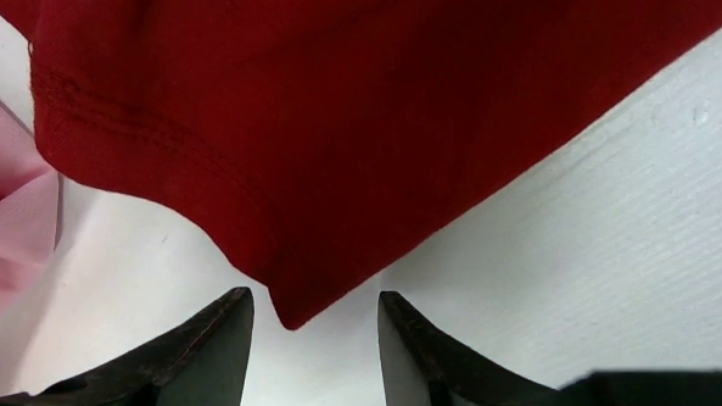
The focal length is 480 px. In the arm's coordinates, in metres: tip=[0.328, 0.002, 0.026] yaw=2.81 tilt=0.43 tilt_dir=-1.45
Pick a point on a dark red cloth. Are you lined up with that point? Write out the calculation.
Dark red cloth: pixel (322, 100)
Where the gripper would land: (314, 299)
Gap right in the image ≈ 0.004 m
Gap up in the image ≈ 0.062 m
Image right, in the arm's axes = (cos(yaw), sin(yaw)) = (cos(2.81), sin(2.81)) = (-0.946, 0.326)
Image up, in the arm's axes = (-sin(yaw), cos(yaw)) = (-0.326, -0.946)
Move = gap right * image right + gap up * image up = 0.004 * (-0.946, 0.326) + 0.062 * (-0.326, -0.946) = (-0.024, -0.057) m
Target = tip + move = (0.328, 0.002) + (-0.024, -0.057) = (0.304, -0.055) m
Length of the move = sqrt((-0.024)^2 + (-0.057)^2) = 0.062 m
Lined up (within 0.02 m)? 0.062 >= 0.02, so no
